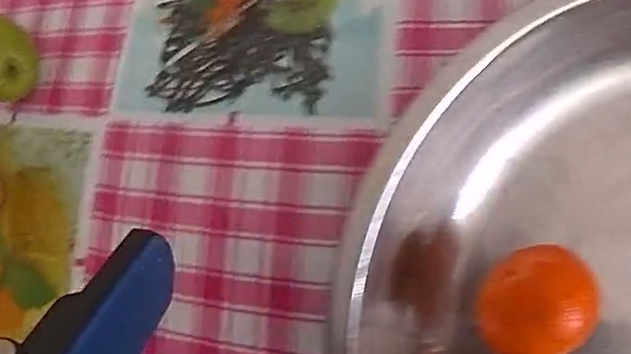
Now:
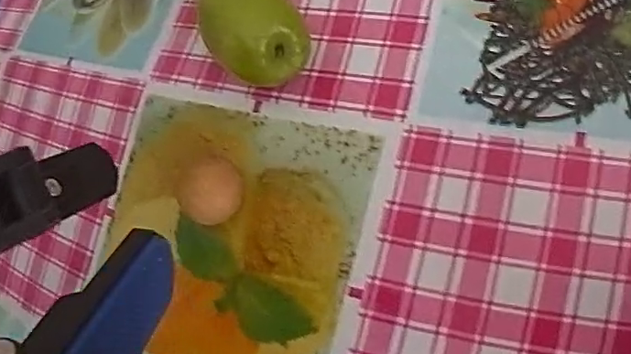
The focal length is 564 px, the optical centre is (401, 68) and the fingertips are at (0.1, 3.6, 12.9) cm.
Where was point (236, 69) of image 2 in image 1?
out of view
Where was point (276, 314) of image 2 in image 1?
[33, 285]
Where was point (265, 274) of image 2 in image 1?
[24, 253]
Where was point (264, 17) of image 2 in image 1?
out of view
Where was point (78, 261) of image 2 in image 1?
out of view
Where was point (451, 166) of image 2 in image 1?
[138, 151]
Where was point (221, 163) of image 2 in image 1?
out of view
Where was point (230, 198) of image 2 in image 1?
out of view
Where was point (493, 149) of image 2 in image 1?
[166, 133]
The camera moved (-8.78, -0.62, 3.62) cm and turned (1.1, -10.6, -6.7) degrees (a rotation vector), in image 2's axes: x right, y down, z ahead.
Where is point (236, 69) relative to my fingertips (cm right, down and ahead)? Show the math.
Match in image 1: out of view, so can't triangulate
Depth by eye ~ 20.2 cm
Right of the camera ~ -6.1 cm
Down from the camera ~ 0.0 cm
Offset = (right, down, depth) - fingertips = (-6.1, 0.0, 20.2) - (0.1, 3.6, 12.9) = (-6.2, -3.6, 7.3) cm
Would the fingertips close on that exact spot? no
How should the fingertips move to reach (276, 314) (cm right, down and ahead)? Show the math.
Match in image 1: (33, 285)
Lens distortion: too large to triangulate
Depth by eye ~ 18.3 cm
Right of the camera ~ -4.5 cm
Down from the camera ~ 8.7 cm
Offset = (right, down, depth) - fingertips = (-4.5, 8.7, 18.3) - (0.1, 3.6, 12.9) = (-4.6, 5.1, 5.4) cm
Would the fingertips close on that exact spot? no
